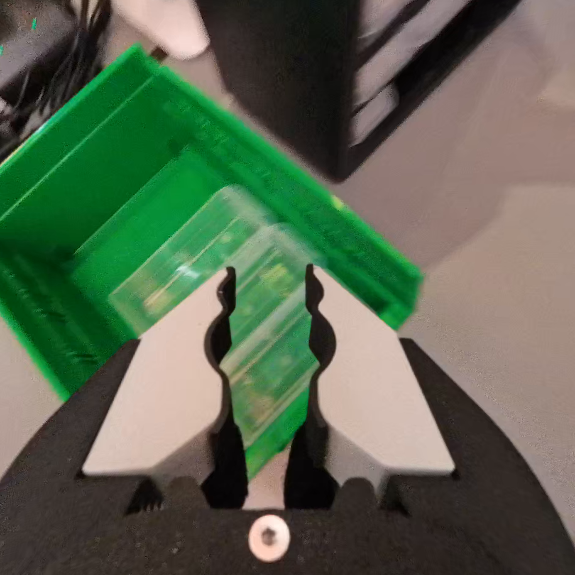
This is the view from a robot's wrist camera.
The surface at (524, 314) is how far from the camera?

0.283 meters.

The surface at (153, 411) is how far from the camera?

0.071 meters.

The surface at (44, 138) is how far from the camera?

0.260 meters.

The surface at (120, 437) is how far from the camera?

0.065 meters.

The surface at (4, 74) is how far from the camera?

0.389 meters.

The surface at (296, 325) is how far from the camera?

0.297 meters.

